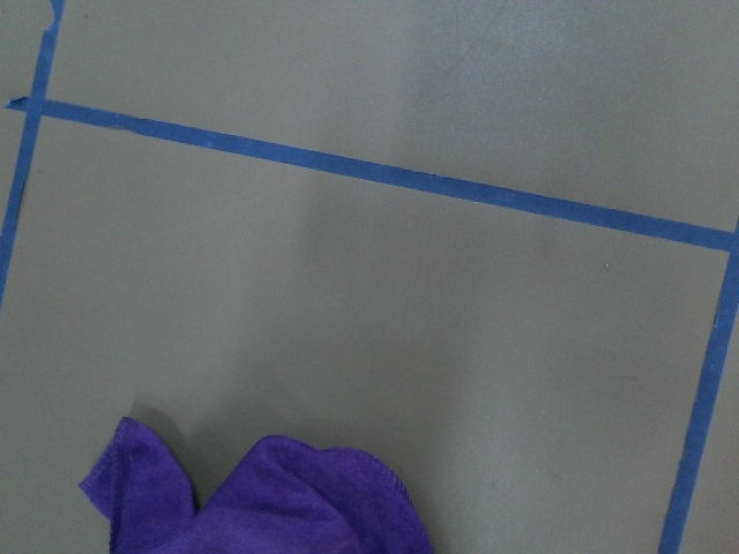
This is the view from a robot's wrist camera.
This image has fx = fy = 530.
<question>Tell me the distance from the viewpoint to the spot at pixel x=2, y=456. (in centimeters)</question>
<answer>~32.2 cm</answer>
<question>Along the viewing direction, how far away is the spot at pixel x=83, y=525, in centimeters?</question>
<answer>~31.7 cm</answer>
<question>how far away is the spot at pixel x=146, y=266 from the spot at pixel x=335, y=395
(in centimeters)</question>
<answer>~13.3 cm</answer>
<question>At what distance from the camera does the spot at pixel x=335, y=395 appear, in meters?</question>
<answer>~0.296 m</answer>
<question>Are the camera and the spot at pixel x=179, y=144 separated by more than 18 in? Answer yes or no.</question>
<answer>No</answer>
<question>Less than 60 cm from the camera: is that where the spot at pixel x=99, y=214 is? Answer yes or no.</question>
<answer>Yes</answer>
